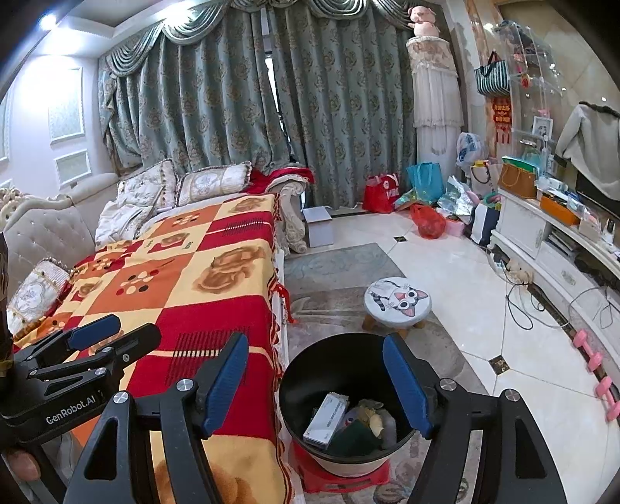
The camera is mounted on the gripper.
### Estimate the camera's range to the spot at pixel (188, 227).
0.88 m.

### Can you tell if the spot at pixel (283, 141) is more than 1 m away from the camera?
Yes.

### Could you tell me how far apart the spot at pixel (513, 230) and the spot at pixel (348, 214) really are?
1.42 m.

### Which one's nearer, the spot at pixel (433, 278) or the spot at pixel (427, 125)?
The spot at pixel (433, 278).

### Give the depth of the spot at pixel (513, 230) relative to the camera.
1.11 m.

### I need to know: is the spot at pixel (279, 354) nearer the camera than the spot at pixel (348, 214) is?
Yes.

